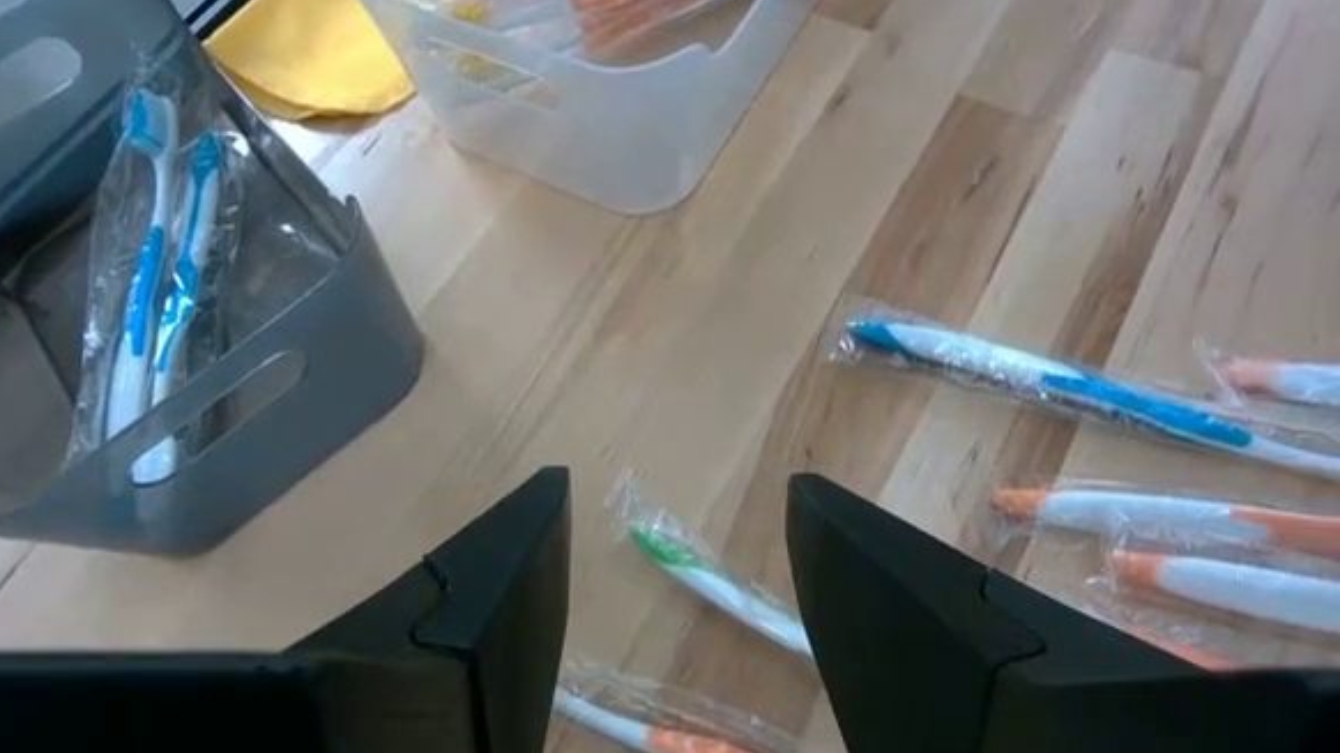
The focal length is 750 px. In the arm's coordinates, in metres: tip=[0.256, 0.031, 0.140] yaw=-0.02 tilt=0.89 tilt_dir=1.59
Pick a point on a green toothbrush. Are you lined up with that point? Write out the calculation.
Green toothbrush: at (707, 574)
Going straight down, the gripper lands at: (668, 673)
Error right in the picture ≈ 0.013 m
Error up in the picture ≈ 0.028 m
Picture right, in the arm's axes = (cos(yaw), sin(yaw)) = (cos(-0.02), sin(-0.02)) = (1.000, -0.020)
Picture up, in the arm's axes = (-sin(yaw), cos(yaw)) = (0.020, 1.000)
Move = error right × picture right + error up × picture up = 0.013 × (1.000, -0.020) + 0.028 × (0.020, 1.000) = (0.014, 0.028) m
Target = tip + move = (0.256, 0.031) + (0.014, 0.028) = (0.270, 0.059) m
Length of the move = √(0.014² + 0.028²) = 0.031 m
Lined up (within 0.02 m)? 0.031 ≥ 0.02, so no
